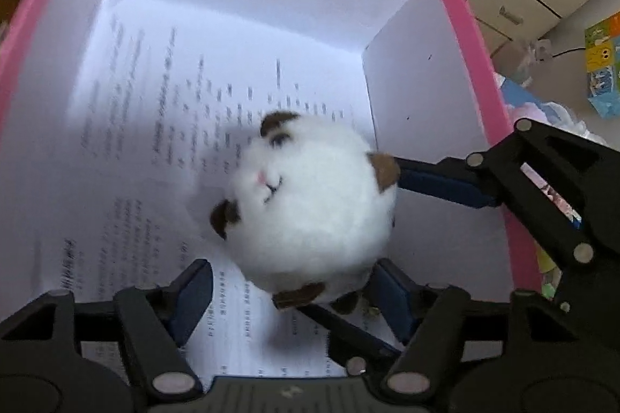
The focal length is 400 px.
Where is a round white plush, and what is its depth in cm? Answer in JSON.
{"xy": [311, 208], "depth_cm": 13.7}
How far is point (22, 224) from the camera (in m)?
0.13
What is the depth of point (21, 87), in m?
0.10
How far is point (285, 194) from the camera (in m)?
0.14
